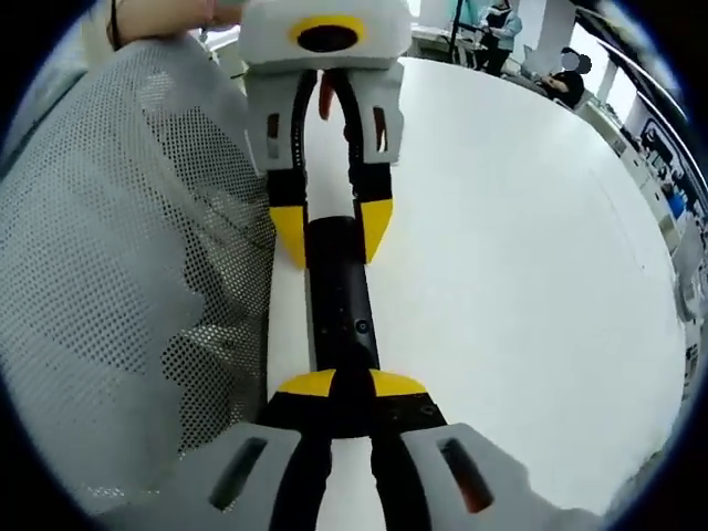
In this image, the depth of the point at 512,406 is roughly 0.12 meters.
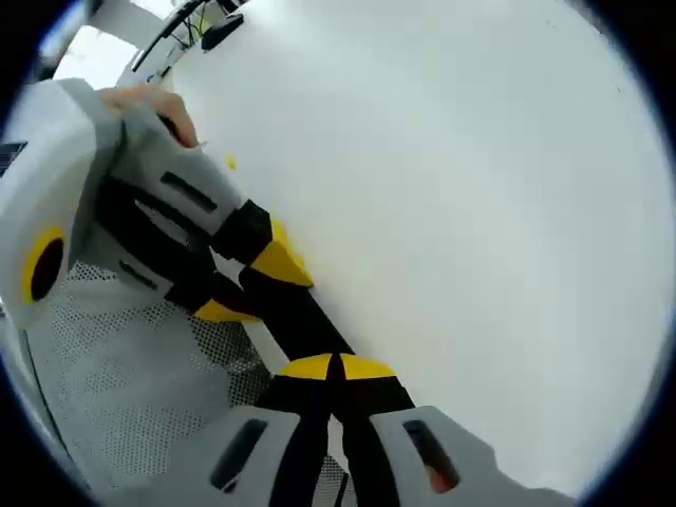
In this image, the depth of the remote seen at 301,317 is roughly 0.14 meters.
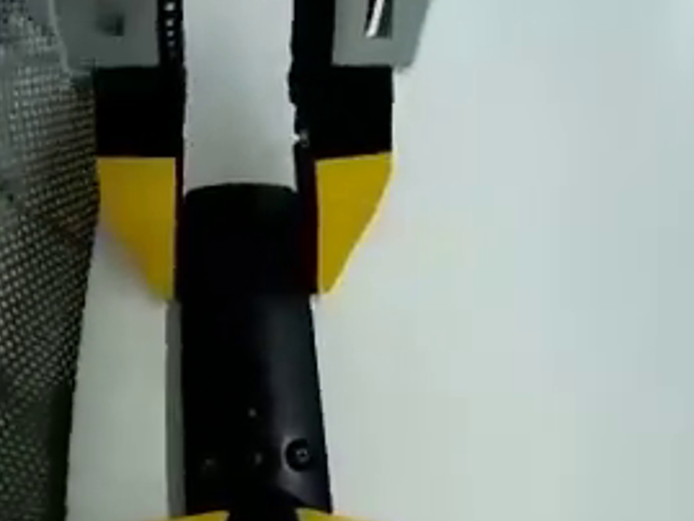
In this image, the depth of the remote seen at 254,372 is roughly 0.14 meters.
